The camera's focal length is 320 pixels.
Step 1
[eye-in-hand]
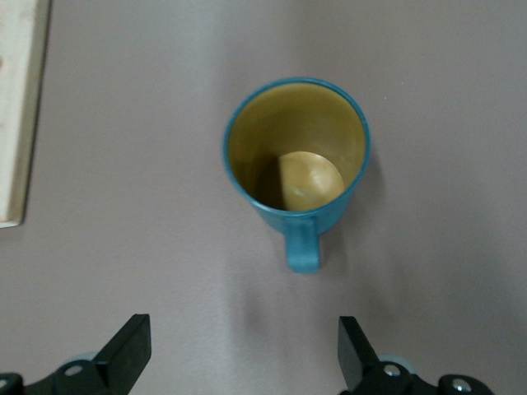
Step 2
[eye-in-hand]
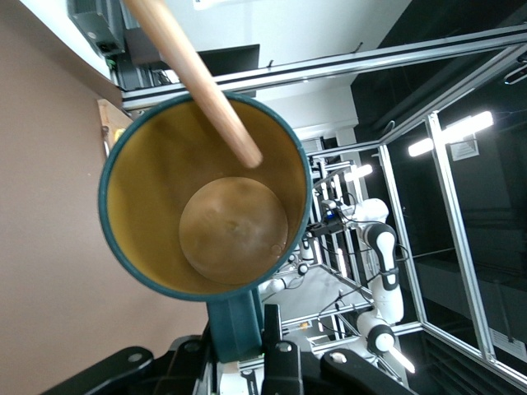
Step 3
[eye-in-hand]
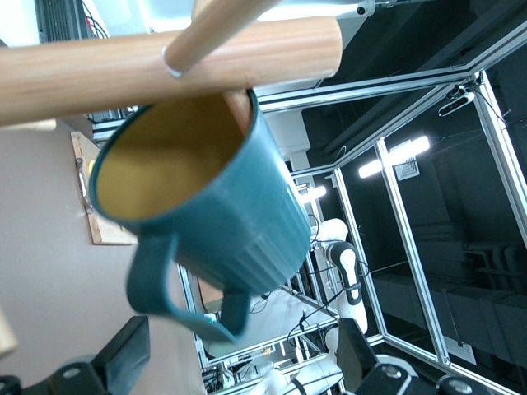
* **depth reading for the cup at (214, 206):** 11.9 cm
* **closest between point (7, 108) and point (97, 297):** point (7, 108)
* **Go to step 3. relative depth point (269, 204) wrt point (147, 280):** 2.8 cm
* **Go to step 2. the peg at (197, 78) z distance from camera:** 11.0 cm
